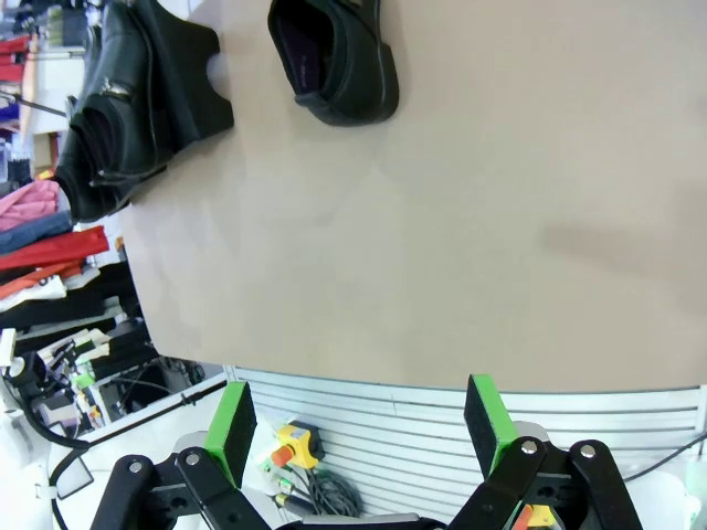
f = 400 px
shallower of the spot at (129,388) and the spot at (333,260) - the spot at (333,260)
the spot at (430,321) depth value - 0.40 meters
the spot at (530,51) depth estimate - 0.27 meters
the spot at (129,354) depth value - 2.55 meters
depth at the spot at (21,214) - 1.44 meters
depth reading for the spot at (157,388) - 3.10 meters
